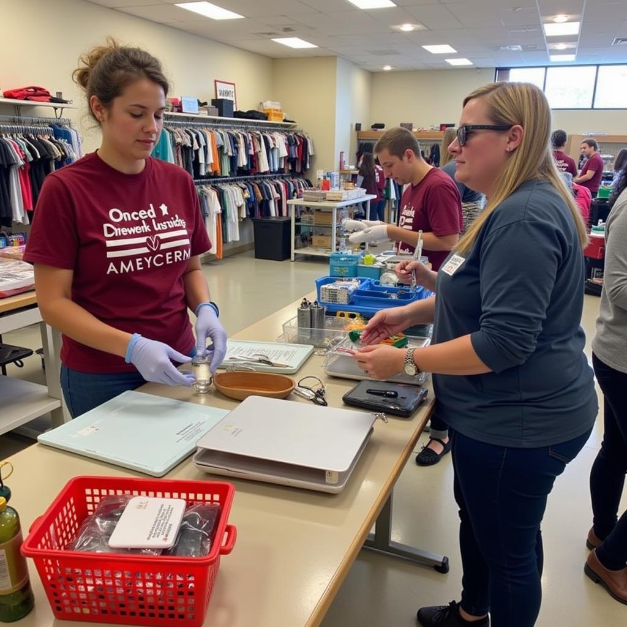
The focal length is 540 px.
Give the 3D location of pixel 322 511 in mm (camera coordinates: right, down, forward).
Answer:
(18, 369, 1007)

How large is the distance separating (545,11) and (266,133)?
13.7 feet

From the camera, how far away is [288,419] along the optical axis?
4.05ft

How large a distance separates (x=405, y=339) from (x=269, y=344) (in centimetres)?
46

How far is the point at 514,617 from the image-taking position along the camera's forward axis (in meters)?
1.30

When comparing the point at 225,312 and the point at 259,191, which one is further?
the point at 259,191

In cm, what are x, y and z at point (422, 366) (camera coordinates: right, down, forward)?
(24, 12, 119)

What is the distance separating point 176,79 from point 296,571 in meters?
7.46

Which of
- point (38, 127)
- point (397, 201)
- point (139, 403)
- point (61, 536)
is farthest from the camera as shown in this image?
point (397, 201)

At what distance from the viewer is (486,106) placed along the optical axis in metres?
1.19

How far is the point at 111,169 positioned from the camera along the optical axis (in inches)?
56.9

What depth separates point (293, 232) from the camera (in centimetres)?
756

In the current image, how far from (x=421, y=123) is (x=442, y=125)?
69cm

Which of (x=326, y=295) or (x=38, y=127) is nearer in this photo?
(x=326, y=295)

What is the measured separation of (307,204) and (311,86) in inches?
130

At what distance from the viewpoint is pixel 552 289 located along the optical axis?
1090mm

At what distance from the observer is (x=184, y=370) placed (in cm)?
160

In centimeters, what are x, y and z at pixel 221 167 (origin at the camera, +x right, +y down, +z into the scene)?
(-127, -202, 748)

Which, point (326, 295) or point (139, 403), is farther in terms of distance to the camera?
point (326, 295)

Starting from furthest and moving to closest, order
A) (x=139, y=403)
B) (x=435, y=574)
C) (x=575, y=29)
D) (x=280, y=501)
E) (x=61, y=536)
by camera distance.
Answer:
(x=575, y=29) > (x=435, y=574) > (x=139, y=403) > (x=280, y=501) > (x=61, y=536)

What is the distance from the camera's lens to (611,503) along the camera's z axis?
2.05 metres

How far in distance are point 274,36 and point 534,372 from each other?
7592mm

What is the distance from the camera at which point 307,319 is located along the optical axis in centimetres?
195
